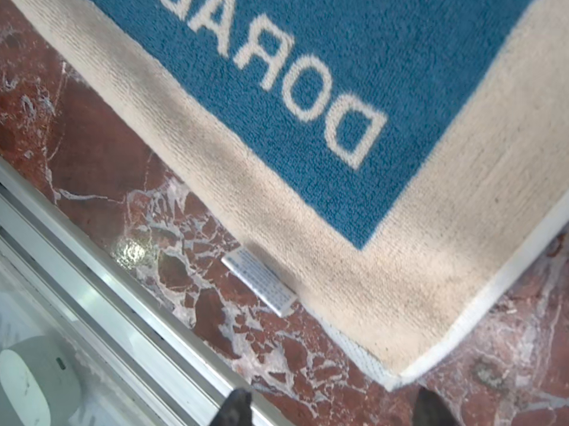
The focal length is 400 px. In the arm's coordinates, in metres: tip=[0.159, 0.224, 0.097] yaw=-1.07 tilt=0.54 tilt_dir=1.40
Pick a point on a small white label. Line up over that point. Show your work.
Small white label: pixel (245, 266)
Going straight down, the gripper lands at: (408, 278)
Offset right in the picture ≈ -0.078 m
Offset up in the picture ≈ -0.004 m
Picture right, in the arm's axes = (cos(yaw), sin(yaw)) = (cos(-1.07), sin(-1.07)) = (0.480, -0.877)
Picture up, in the arm's axes = (-sin(yaw), cos(yaw)) = (0.877, 0.480)
Move = offset right * picture right + offset up * picture up = -0.078 * (0.480, -0.877) + (-0.004) * (0.877, 0.480) = (-0.041, 0.066) m
New position = tip + move = (0.159, 0.224) + (-0.041, 0.066) = (0.118, 0.290) m
Distance to move = sqrt((-0.041)^2 + 0.066^2) = 0.078 m
Lined up to begin with (within 0.02 m)? 0.078 >= 0.02, so no
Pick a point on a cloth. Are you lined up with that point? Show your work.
Cloth: pixel (392, 22)
Going straight down, the gripper lands at: (408, 278)
Offset right in the picture ≈ -0.008 m
Offset up in the picture ≈ 0.096 m
Picture right, in the arm's axes = (cos(yaw), sin(yaw)) = (cos(-1.07), sin(-1.07)) = (0.480, -0.877)
Picture up, in the arm's axes = (-sin(yaw), cos(yaw)) = (0.877, 0.480)
Move = offset right * picture right + offset up * picture up = -0.008 * (0.480, -0.877) + 0.096 * (0.877, 0.480) = (0.080, 0.053) m
New position = tip + move = (0.159, 0.224) + (0.080, 0.053) = (0.239, 0.277) m
Distance to move = sqrt(0.080^2 + 0.053^2) = 0.096 m
Lined up (within 0.02 m)? 0.096 >= 0.02, so no
